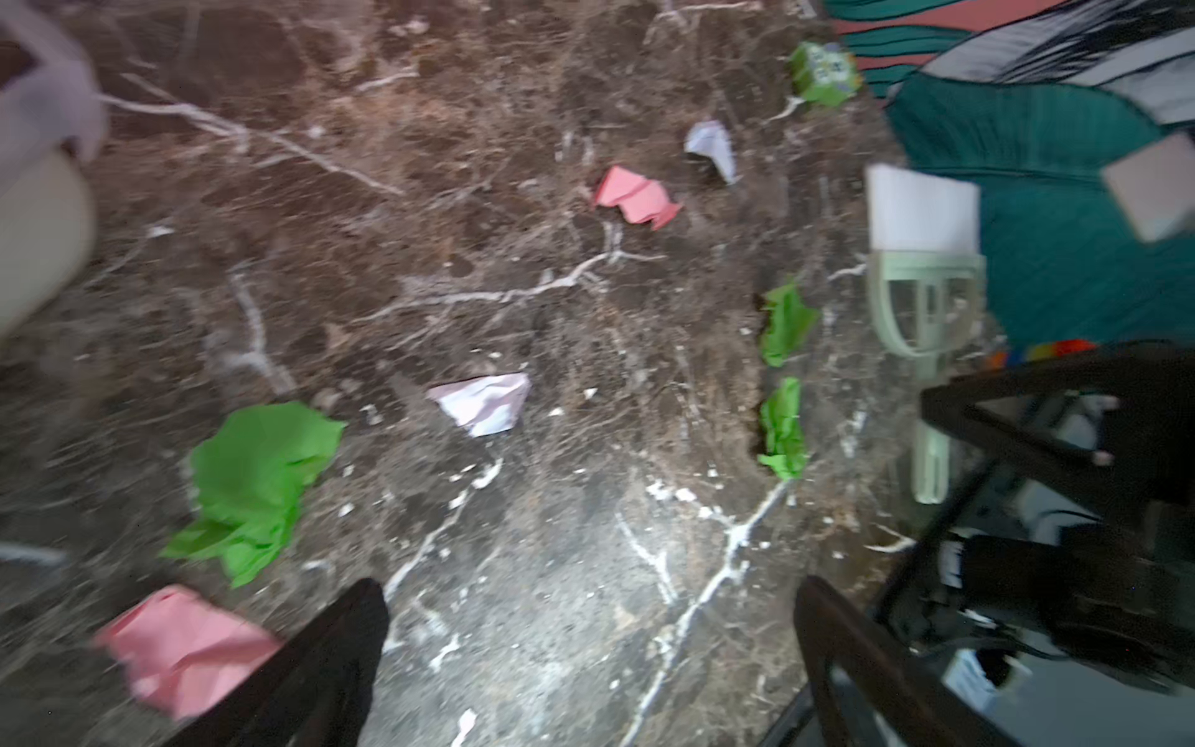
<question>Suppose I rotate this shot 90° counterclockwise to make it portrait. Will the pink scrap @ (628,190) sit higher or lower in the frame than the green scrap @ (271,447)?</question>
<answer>higher</answer>
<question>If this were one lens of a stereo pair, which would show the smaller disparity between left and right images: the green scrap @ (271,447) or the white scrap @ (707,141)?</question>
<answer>the white scrap</answer>
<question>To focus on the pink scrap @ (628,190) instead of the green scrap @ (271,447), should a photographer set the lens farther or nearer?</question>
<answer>farther</answer>
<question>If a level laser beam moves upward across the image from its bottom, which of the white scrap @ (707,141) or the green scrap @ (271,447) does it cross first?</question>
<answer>the green scrap</answer>
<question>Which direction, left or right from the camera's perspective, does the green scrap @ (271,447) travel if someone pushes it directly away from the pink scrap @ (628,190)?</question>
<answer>left</answer>
